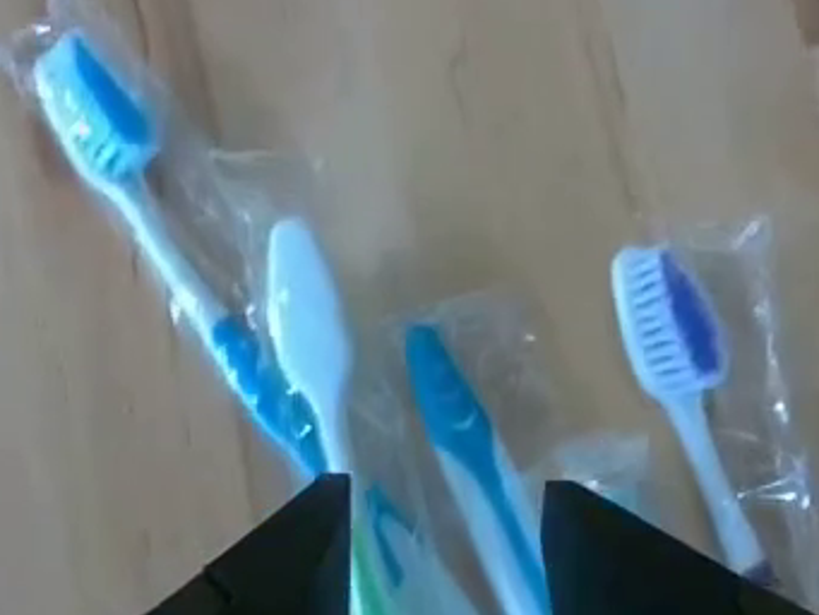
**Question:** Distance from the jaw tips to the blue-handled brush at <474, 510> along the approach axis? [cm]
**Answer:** 3.5

